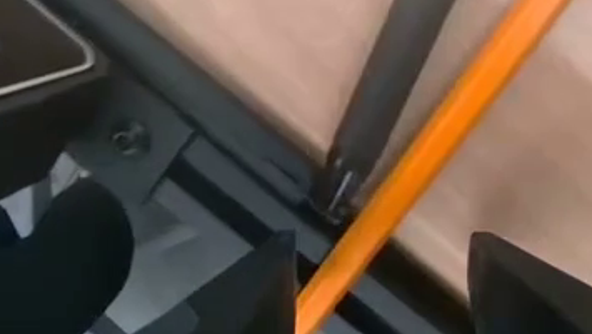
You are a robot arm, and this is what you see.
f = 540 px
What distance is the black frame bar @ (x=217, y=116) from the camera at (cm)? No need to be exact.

11 centimeters.

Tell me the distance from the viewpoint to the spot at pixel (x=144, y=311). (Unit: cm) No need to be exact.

13 centimeters.

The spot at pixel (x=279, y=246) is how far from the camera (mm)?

93 millimeters.

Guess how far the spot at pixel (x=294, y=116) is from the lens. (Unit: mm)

109 millimeters.

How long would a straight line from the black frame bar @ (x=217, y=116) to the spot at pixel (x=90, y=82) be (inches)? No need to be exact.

1 inch.

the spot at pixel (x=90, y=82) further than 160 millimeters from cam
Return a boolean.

False

